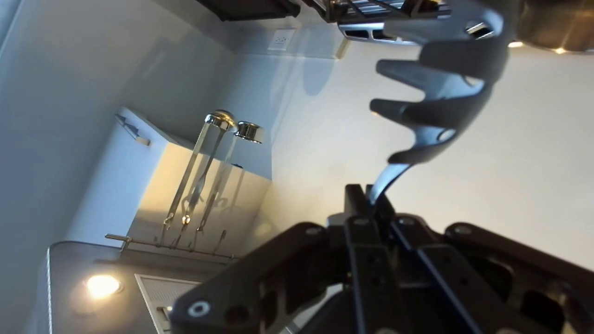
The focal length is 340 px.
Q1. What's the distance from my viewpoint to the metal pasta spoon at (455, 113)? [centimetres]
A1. Roughly 13.3 cm

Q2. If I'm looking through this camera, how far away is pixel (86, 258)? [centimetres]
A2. Roughly 68.4 cm

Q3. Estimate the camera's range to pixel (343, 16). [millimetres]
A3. Roughly 837 mm

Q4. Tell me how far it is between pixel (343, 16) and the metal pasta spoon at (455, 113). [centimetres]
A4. Roughly 78.9 cm

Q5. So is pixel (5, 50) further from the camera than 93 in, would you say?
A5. No

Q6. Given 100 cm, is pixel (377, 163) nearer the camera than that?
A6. Yes

